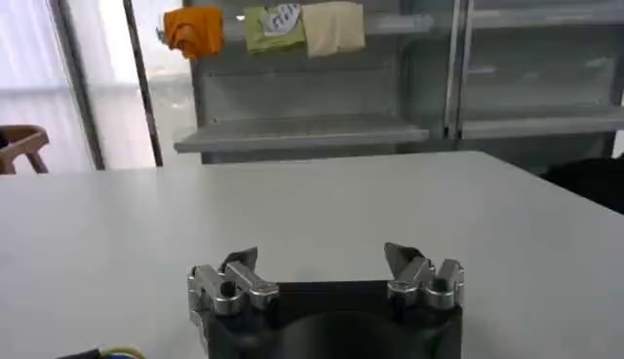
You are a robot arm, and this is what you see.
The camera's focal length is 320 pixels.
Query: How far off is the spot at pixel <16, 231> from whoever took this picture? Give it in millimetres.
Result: 376 millimetres
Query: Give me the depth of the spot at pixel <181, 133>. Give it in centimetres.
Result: 171.3 centimetres
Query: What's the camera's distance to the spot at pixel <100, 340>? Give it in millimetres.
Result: 212 millimetres
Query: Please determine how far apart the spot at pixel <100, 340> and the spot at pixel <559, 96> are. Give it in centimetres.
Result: 184.6 centimetres
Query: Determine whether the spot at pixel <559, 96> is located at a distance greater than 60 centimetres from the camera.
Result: yes
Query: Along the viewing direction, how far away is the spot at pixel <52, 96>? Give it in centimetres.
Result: 169.5 centimetres
